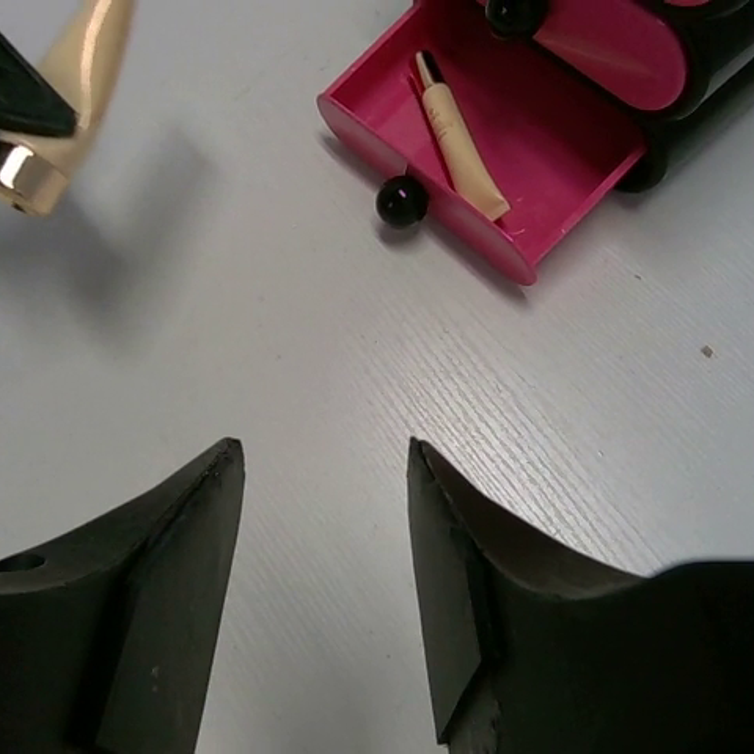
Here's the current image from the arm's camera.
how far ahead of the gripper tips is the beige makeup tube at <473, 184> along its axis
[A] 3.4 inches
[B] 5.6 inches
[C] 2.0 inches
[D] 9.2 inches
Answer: [D]
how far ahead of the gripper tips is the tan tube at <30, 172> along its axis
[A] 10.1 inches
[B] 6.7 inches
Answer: [B]
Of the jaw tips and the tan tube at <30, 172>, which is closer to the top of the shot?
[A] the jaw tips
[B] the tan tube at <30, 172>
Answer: [B]
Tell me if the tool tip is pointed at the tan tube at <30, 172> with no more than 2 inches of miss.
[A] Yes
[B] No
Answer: [B]
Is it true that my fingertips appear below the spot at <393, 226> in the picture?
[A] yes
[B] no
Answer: [A]
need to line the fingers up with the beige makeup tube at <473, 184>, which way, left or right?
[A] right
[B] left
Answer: [A]
